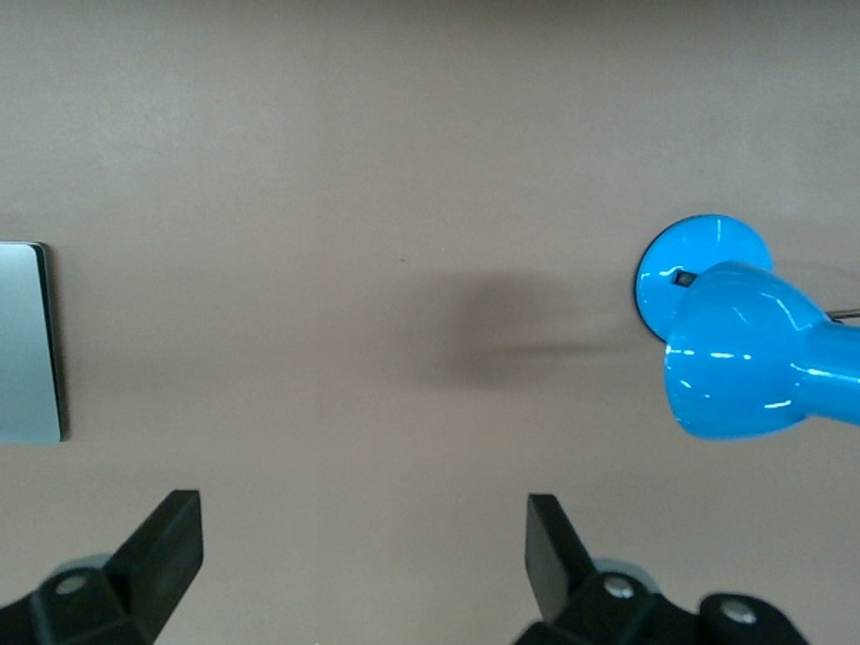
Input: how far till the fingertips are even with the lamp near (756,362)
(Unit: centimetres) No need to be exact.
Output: Approx. 16 centimetres.
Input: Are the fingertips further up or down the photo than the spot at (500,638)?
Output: The fingertips are further up in the photo.
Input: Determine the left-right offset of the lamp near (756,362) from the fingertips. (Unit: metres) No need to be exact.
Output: Around 0.22 metres to the right.
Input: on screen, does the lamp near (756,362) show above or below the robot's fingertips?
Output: In the shot, the lamp near (756,362) is above the robot's fingertips.
